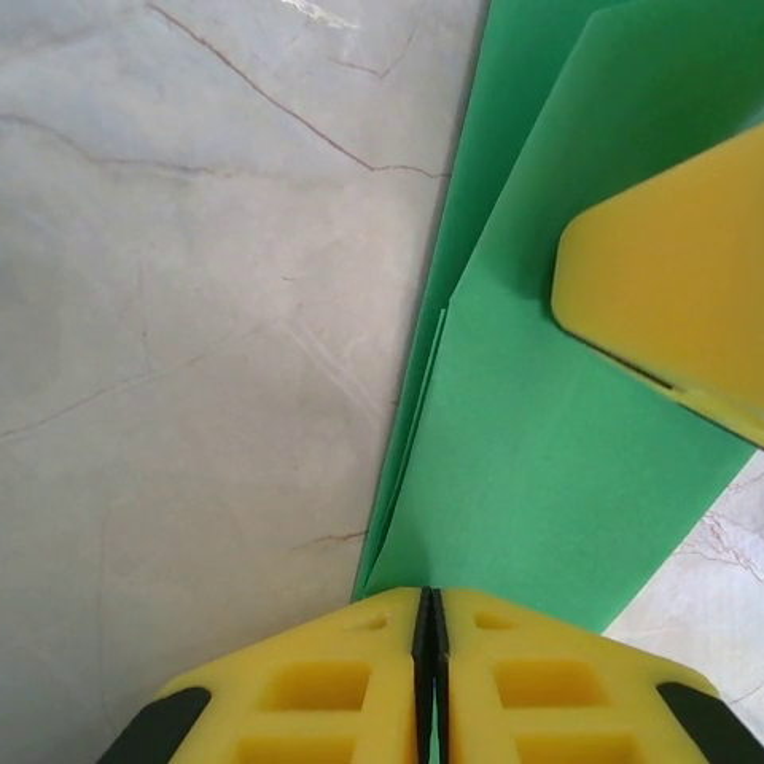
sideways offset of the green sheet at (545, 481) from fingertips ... 2.0 centimeters right
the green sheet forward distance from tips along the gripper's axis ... 2.0 centimeters
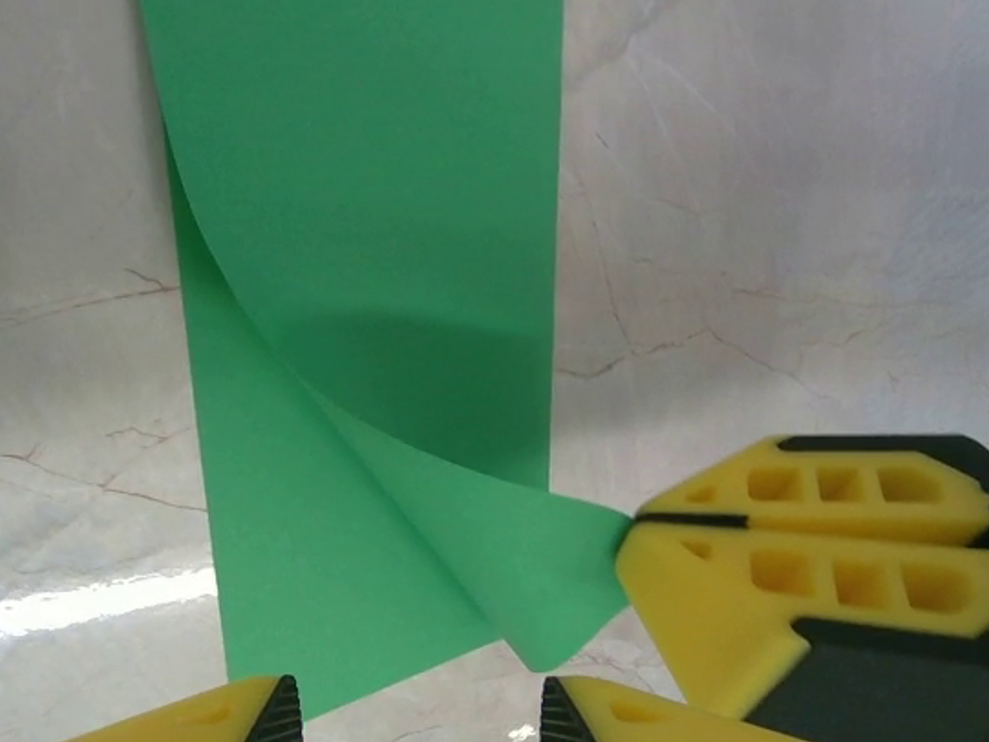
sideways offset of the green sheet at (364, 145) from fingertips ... 1.1 centimeters left
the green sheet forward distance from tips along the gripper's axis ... 9.2 centimeters
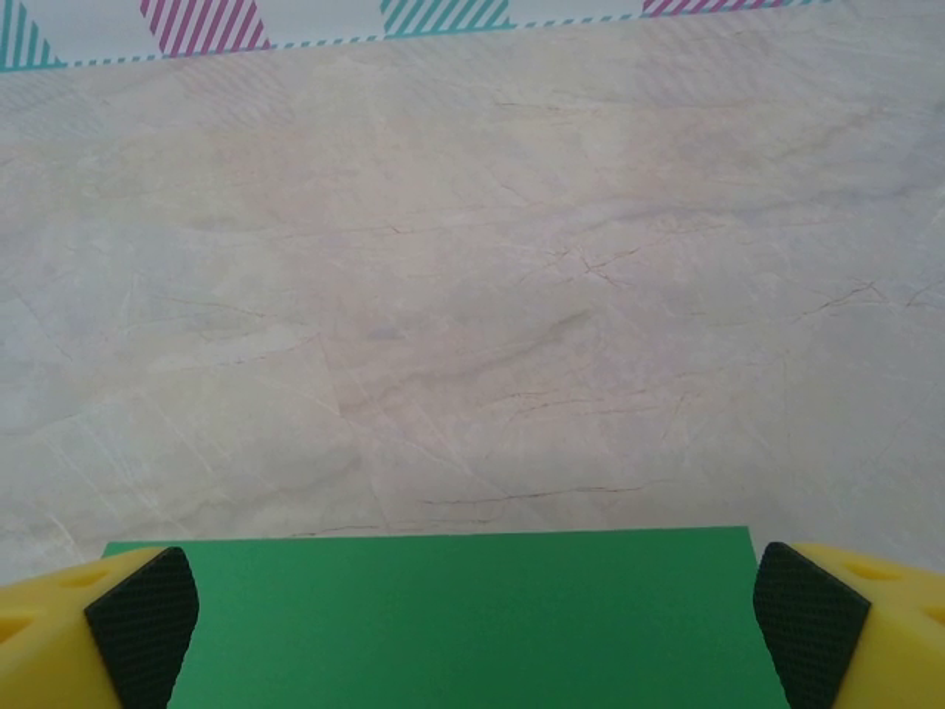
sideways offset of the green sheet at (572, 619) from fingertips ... 2.6 centimeters right
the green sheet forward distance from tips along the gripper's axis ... 3.7 centimeters
